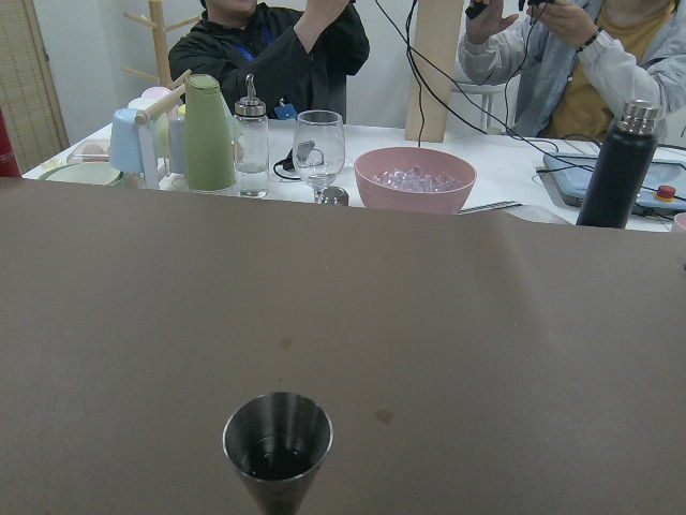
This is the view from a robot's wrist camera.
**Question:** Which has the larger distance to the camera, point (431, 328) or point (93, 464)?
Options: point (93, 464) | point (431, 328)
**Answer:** point (431, 328)

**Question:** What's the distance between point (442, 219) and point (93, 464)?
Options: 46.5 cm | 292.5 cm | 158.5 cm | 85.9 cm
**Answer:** 46.5 cm

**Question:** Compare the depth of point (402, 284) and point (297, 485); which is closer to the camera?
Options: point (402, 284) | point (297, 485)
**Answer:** point (297, 485)

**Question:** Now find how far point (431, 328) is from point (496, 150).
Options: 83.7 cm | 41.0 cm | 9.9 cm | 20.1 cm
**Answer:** 83.7 cm

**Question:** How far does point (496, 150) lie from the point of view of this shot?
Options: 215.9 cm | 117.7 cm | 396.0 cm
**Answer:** 117.7 cm

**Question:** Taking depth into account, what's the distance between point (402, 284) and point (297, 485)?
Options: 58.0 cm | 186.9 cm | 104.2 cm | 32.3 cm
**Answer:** 32.3 cm

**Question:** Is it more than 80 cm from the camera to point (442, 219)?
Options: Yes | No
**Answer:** No

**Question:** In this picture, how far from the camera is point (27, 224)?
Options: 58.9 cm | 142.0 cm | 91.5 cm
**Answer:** 58.9 cm

